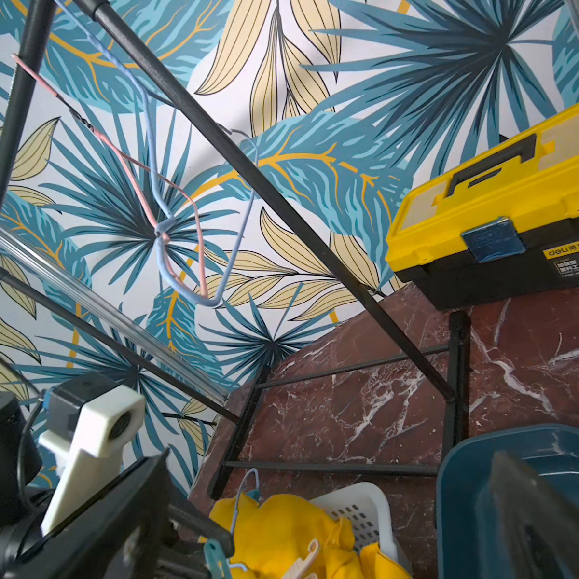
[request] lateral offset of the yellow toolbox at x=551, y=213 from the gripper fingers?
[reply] Right by 0.26 metres
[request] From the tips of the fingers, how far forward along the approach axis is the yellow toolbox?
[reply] 0.32 metres
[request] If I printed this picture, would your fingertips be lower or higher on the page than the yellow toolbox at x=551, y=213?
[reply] Lower
